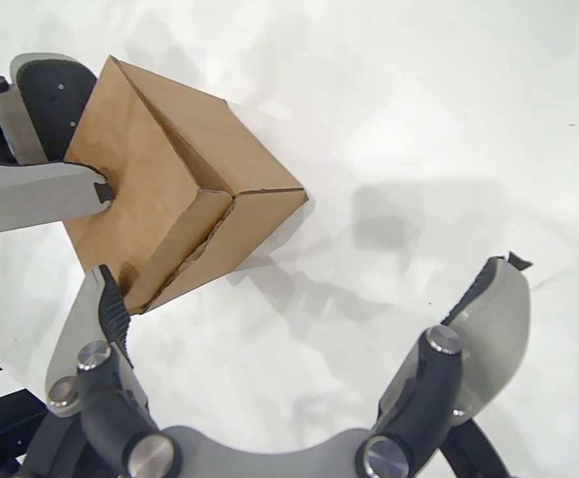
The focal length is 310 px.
Q: How far does pixel <166, 254> lie from the point of view of this shot?
A: 4.9 in
Q: Let me know the depth of pixel <432, 200>.
A: 6.4 in
Q: Does the gap between the lens and pixel <401, 242> exceed 20 in?
A: no
Q: What depth would a depth sensor at the camera report for pixel <559, 266>?
A: 5.7 in
